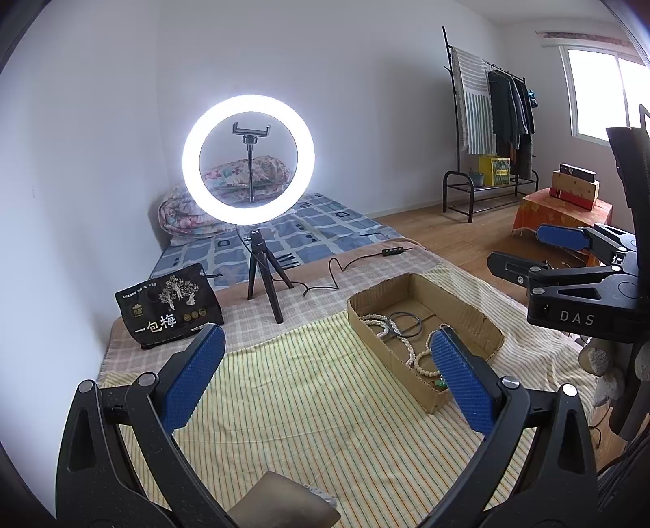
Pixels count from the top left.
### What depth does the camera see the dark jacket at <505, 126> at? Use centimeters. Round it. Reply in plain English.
About 158 cm from the camera.

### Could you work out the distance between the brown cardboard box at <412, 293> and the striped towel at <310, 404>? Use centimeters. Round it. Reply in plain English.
Looks like 32 cm.

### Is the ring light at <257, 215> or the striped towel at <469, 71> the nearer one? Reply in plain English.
It's the ring light.

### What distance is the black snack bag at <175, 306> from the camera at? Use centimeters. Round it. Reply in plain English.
Close to 47 cm.

